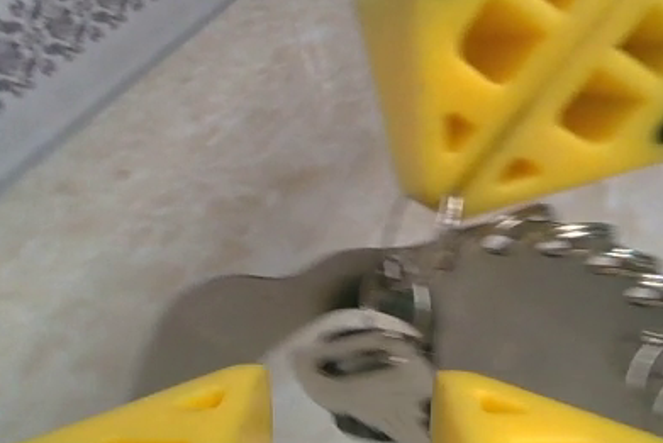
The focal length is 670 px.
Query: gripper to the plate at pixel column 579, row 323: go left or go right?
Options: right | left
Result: right
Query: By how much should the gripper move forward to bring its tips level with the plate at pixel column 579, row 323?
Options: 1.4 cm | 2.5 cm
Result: 2.5 cm
